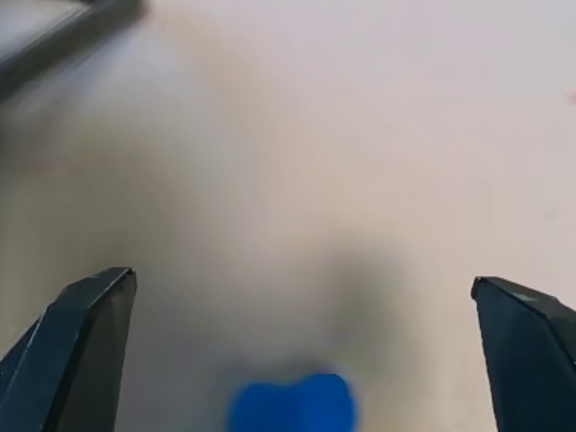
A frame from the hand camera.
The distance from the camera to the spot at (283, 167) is 7.7 in.
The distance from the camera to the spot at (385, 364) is 7.1 in.
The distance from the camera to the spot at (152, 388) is 7.3 in.
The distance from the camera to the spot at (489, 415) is 6.8 in.
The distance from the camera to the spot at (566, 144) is 7.7 in.
